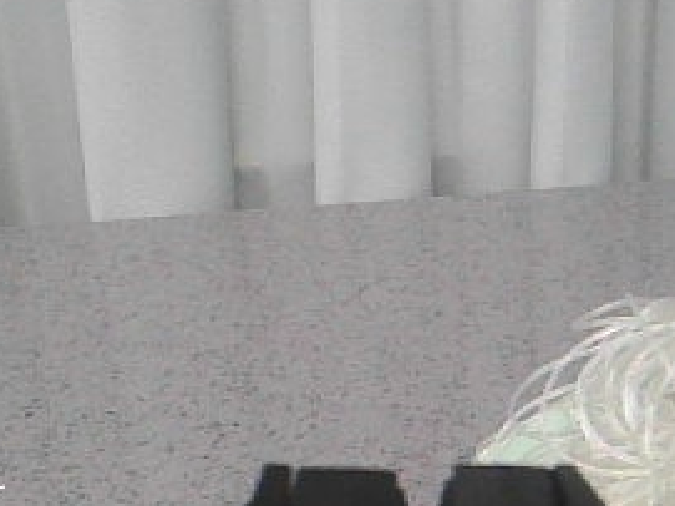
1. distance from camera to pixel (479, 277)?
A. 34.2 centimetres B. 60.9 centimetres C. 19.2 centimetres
B. 60.9 centimetres
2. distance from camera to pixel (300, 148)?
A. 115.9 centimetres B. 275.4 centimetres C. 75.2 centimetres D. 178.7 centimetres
C. 75.2 centimetres
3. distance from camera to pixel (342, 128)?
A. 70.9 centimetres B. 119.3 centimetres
A. 70.9 centimetres
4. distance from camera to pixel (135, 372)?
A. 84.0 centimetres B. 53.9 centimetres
B. 53.9 centimetres
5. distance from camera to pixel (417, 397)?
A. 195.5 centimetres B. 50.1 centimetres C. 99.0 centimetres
B. 50.1 centimetres
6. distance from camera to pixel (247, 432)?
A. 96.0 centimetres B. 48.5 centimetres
B. 48.5 centimetres
